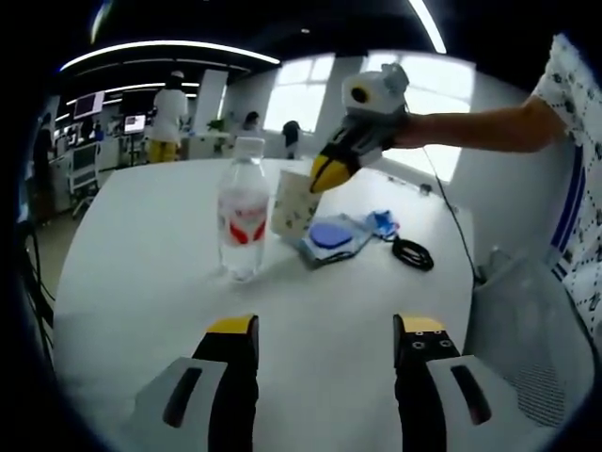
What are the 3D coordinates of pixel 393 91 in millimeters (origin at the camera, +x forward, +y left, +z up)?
(186, -89, 170)

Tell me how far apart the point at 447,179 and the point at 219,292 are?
260.9 centimetres

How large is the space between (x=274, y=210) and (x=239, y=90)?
6.349 metres

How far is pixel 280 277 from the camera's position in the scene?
0.277 m

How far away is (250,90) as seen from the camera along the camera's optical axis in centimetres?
413.9

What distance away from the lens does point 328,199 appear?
66.1 cm

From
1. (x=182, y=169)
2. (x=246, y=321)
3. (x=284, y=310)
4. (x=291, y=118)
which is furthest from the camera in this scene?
(x=291, y=118)

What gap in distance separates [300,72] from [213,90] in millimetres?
2636

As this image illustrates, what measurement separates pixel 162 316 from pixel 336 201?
1.887 ft

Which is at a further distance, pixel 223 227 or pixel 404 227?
pixel 404 227

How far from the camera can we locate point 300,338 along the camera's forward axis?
194 millimetres

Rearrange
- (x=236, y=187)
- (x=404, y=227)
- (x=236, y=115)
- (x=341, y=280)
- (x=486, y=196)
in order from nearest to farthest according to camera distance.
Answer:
(x=236, y=187), (x=341, y=280), (x=404, y=227), (x=486, y=196), (x=236, y=115)

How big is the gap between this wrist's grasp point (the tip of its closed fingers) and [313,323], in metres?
0.109

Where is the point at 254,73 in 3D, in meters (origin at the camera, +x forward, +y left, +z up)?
(3.960, 1.797, 4.313)

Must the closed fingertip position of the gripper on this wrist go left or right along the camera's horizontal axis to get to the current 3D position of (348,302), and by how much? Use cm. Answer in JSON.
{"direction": "right", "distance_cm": 4.1}

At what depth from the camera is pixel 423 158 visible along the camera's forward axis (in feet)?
7.283

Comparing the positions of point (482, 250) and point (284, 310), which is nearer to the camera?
point (284, 310)

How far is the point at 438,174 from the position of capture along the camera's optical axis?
6.964 ft

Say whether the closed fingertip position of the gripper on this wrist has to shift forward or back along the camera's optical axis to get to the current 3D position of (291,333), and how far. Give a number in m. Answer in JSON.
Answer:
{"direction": "forward", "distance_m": 0.073}

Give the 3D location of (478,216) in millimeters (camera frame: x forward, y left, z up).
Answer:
(1826, -1880, 191)

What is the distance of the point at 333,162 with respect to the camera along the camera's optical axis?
0.226 metres

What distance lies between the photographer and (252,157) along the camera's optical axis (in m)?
0.185

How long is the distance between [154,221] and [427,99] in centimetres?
296.9

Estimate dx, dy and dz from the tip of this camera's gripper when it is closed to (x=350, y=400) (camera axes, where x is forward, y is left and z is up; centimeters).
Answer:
(1.2, -3.1, -10.7)

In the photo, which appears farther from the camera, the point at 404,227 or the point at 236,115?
the point at 236,115

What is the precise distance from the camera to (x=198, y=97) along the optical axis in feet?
11.881

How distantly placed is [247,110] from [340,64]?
2.842 meters
